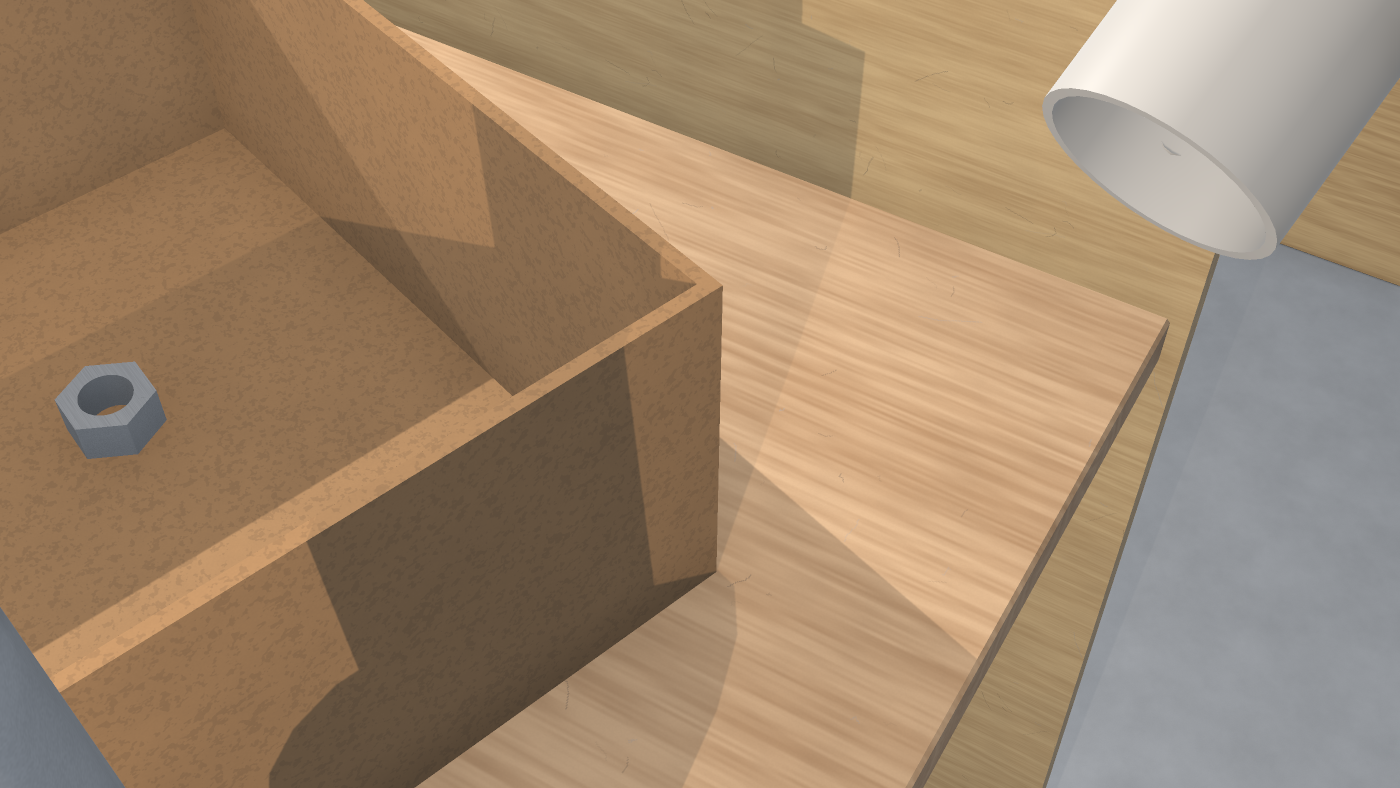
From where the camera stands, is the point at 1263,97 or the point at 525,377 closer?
the point at 1263,97

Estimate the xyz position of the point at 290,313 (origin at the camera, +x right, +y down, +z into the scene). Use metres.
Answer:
(-0.199, -0.039, 0.805)

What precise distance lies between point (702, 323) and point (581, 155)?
0.33 metres

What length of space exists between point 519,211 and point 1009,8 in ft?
0.80

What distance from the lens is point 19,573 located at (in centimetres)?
70.1

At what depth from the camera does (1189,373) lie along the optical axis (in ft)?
5.97

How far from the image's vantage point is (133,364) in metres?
0.75

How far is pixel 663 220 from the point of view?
85.6 cm

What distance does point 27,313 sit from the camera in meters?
0.80

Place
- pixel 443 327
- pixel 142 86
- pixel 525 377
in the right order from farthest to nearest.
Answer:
pixel 142 86 → pixel 443 327 → pixel 525 377

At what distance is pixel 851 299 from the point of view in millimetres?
818

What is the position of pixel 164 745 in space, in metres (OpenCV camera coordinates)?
(-0.166, 0.109, 0.516)

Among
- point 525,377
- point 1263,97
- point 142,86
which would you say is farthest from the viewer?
point 142,86

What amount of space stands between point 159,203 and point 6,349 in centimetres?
11.6

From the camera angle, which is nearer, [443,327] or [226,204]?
[443,327]

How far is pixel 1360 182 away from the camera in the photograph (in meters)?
1.84

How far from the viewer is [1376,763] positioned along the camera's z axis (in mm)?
1498

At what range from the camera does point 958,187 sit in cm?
82.5

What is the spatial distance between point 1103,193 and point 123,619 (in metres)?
0.48

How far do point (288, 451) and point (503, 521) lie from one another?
0.21 m

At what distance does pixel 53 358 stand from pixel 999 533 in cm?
44.7

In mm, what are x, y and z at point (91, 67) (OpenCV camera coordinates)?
(-301, -162, 821)
